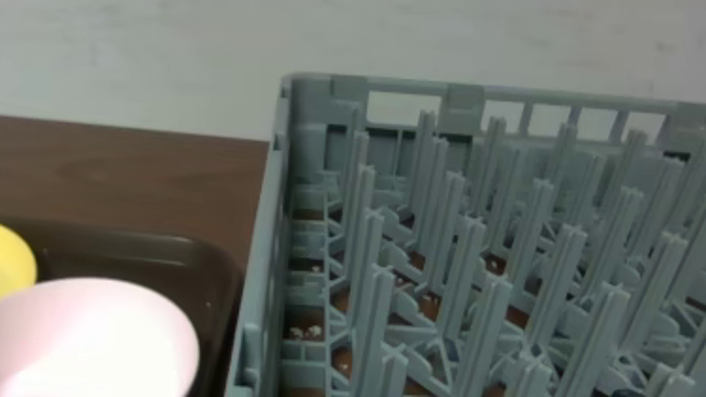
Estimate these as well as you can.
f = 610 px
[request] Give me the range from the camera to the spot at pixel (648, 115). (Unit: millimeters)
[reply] 531 millimeters
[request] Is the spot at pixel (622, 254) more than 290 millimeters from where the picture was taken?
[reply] yep
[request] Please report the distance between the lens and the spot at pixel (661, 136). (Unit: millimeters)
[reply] 527 millimeters
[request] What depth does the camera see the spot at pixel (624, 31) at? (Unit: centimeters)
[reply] 57.1 centimeters
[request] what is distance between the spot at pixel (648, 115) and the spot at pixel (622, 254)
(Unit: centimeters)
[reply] 16.3 centimeters
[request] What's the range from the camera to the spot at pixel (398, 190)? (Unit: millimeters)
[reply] 515 millimeters
